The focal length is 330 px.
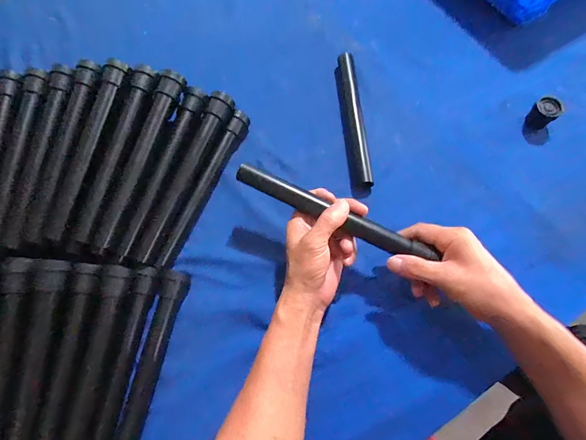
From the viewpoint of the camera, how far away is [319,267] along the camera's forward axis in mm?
358

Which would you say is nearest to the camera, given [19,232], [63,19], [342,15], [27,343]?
[27,343]

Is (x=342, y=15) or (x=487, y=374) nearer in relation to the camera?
(x=487, y=374)

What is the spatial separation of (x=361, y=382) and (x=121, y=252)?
0.328 metres

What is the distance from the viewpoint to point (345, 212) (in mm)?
362

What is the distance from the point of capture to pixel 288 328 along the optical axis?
0.358m

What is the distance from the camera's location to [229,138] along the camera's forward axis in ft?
1.551

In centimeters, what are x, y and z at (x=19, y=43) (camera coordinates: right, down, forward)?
(-48.9, -31.7, 59.2)

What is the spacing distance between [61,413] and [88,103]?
37.1 centimetres

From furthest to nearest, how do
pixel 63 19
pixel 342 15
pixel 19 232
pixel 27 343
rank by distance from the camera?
pixel 63 19
pixel 342 15
pixel 19 232
pixel 27 343

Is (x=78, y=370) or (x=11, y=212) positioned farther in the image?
(x=11, y=212)

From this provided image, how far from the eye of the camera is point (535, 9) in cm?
49.7

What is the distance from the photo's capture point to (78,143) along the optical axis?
0.427 metres

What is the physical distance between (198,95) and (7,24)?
45.9cm

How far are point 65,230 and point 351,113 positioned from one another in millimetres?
404

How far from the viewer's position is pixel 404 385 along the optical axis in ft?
1.271

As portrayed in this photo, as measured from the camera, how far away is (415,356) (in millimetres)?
389

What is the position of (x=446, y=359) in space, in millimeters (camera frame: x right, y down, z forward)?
(177, 162, 384)

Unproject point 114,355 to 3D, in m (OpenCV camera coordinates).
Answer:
(-0.205, 0.156, 0.381)

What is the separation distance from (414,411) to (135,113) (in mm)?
504

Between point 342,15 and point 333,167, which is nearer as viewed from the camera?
point 333,167

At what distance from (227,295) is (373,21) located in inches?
19.27

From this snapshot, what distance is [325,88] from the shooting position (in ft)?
1.703
